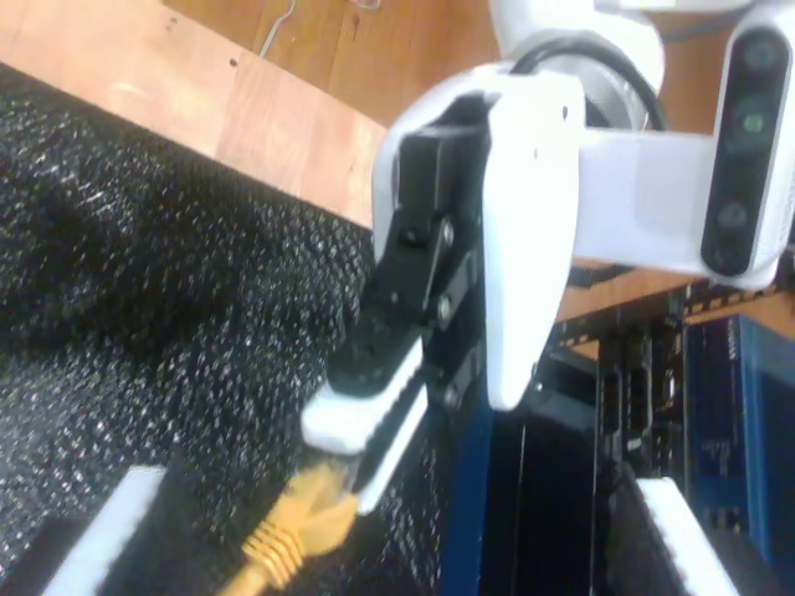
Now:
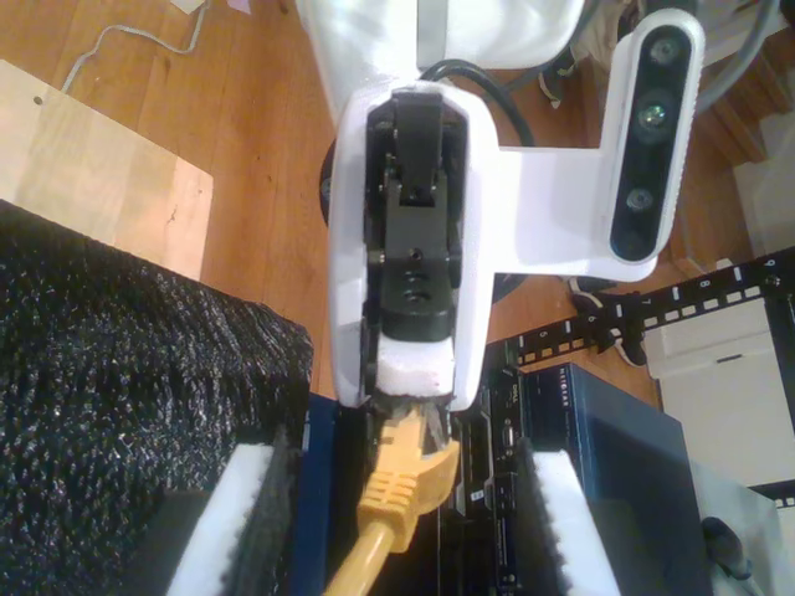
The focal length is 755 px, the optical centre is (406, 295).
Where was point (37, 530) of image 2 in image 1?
[230, 443]
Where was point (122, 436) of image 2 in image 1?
[302, 365]
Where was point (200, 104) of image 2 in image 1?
[386, 58]
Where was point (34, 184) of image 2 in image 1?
[231, 140]
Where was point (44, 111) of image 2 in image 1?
[238, 72]
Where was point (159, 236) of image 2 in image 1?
[339, 187]
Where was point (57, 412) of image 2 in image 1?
[248, 342]
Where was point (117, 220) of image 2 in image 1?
[302, 172]
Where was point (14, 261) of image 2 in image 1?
[212, 209]
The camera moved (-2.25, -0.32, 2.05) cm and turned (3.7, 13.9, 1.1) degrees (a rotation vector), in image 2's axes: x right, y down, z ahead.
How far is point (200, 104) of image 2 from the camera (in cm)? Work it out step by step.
Match in image 1: (386, 58)
Lens distortion: small
With the camera's turn undone = (386, 58) rotated by (-3.7, -13.9, -1.1) degrees = (196, 105)
Disparity in x = 196 - 200 = -4 px, too small to triangulate
Estimated depth ≈ 196.5 cm
